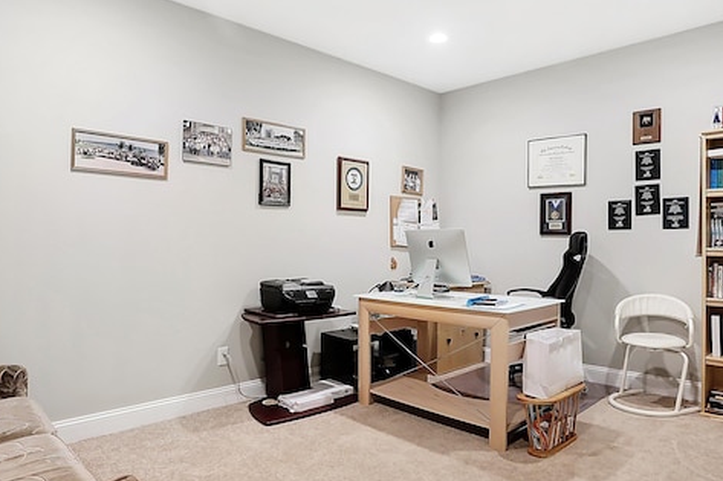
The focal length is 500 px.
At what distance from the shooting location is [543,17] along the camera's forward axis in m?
3.47

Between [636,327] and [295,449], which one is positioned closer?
[295,449]

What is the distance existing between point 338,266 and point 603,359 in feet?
7.74

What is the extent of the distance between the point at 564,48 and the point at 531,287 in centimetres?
208

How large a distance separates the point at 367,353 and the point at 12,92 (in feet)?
8.58

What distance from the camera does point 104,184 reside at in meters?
3.12

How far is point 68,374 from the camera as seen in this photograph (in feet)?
9.80

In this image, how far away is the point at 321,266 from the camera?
4190 millimetres

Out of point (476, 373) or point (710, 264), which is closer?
point (710, 264)

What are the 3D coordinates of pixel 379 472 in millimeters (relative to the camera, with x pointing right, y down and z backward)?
(95, 1170, -2473)

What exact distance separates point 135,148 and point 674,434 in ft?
12.4

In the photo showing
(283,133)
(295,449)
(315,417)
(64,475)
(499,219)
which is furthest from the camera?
(499,219)

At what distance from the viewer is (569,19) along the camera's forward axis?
3.48m

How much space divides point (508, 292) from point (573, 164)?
125cm

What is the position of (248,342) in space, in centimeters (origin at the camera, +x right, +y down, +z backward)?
(-84, 77, -375)

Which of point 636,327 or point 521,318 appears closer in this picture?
point 521,318

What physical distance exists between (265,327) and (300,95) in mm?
1869

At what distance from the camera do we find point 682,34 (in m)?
3.61

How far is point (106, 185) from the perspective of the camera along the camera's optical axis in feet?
10.3

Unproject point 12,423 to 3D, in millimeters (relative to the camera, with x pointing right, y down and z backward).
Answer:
(-1361, 721, -2025)

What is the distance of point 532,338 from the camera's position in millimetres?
2688

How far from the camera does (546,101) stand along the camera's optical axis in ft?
14.5

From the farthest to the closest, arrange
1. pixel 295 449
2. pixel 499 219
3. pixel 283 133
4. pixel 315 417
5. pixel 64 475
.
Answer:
pixel 499 219, pixel 283 133, pixel 315 417, pixel 295 449, pixel 64 475
